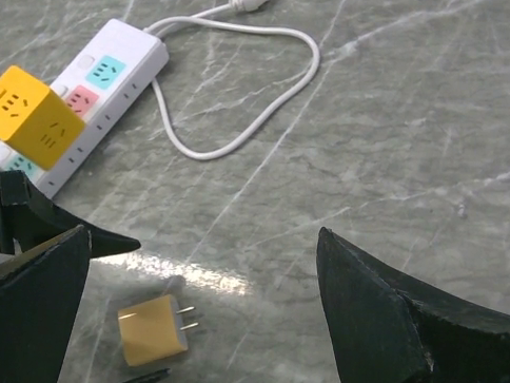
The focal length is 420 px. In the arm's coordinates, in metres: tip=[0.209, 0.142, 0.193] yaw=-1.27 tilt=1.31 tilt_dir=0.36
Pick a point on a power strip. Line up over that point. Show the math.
Power strip: at (123, 58)
Where the gripper would land: (272, 314)
Offset right in the image ≈ -0.131 m
Offset up in the image ≈ 0.249 m
Image right, in the arm's axes = (cos(yaw), sin(yaw)) = (cos(-1.27), sin(-1.27)) = (0.296, -0.955)
Image up, in the arm's axes = (-sin(yaw), cos(yaw)) = (0.955, 0.296)
Move = offset right × image right + offset up × image up = -0.131 × (0.296, -0.955) + 0.249 × (0.955, 0.296) = (0.199, 0.199) m
Target = tip + move = (0.209, 0.142) + (0.199, 0.199) = (0.408, 0.341) m
Distance to move = √(0.199² + 0.199²) = 0.281 m
Already lined up (within 0.02 m)? 0.281 ≥ 0.02, so no
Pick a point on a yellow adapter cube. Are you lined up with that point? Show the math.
Yellow adapter cube: at (20, 109)
Where the gripper would land: (272, 314)
Offset right in the image ≈ -0.188 m
Offset up in the image ≈ 0.158 m
Image right, in the arm's axes = (cos(yaw), sin(yaw)) = (cos(-1.27), sin(-1.27)) = (0.296, -0.955)
Image up, in the arm's axes = (-sin(yaw), cos(yaw)) = (0.955, 0.296)
Move = offset right × image right + offset up × image up = -0.188 × (0.296, -0.955) + 0.158 × (0.955, 0.296) = (0.095, 0.226) m
Target = tip + move = (0.209, 0.142) + (0.095, 0.226) = (0.304, 0.368) m
Distance to move = √(0.095² + 0.226²) = 0.245 m
Lined up (within 0.02 m)? 0.245 ≥ 0.02, so no
